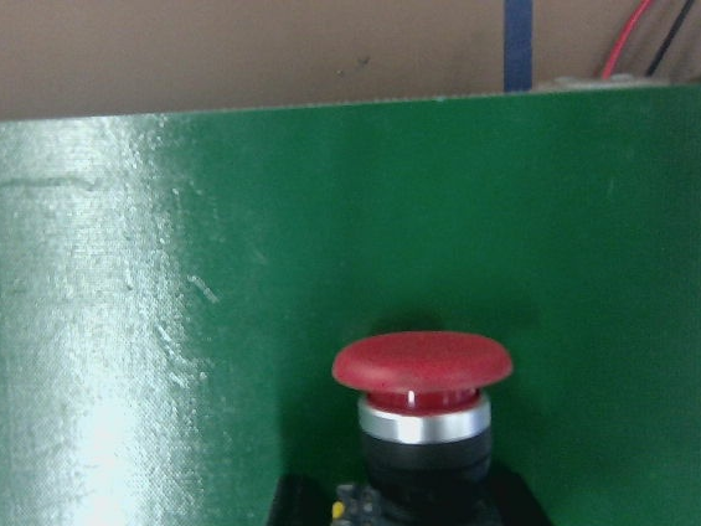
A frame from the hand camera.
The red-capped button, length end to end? 4.2 cm
